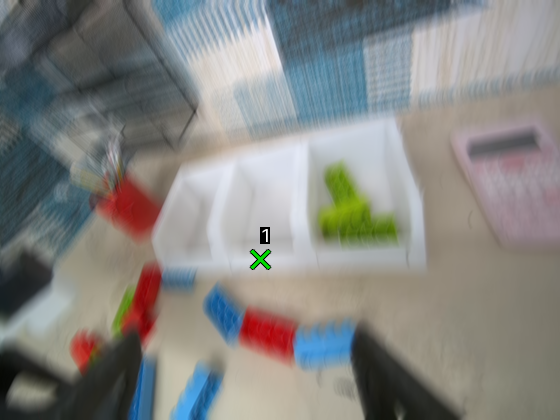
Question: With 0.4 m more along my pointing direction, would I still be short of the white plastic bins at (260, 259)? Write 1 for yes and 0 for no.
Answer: 0

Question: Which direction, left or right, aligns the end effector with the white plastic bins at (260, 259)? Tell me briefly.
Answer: From what I can see, right.

